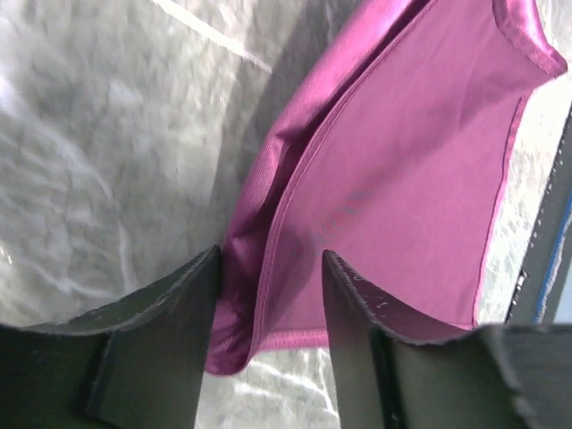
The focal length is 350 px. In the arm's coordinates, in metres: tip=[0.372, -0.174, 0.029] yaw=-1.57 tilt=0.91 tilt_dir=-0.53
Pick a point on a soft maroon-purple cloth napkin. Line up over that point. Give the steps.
Soft maroon-purple cloth napkin: at (380, 165)
Spot straight below the gripper: (265, 256)
Error right in the image ≈ 0.080 m
Error up in the image ≈ 0.040 m
Image right, in the arm's axes = (cos(yaw), sin(yaw)) = (cos(-1.57), sin(-1.57)) = (0.001, -1.000)
Image up, in the arm's axes = (-sin(yaw), cos(yaw)) = (1.000, 0.001)
Move = error right × image right + error up × image up = 0.080 × (0.001, -1.000) + 0.040 × (1.000, 0.001) = (0.040, -0.080) m
New position = tip + move = (0.372, -0.174) + (0.040, -0.080) = (0.412, -0.254) m
Distance to move = √(0.040² + (-0.080)²) = 0.089 m
Lined up before moving (within 0.02 m)? 0.089 ≥ 0.02, so no
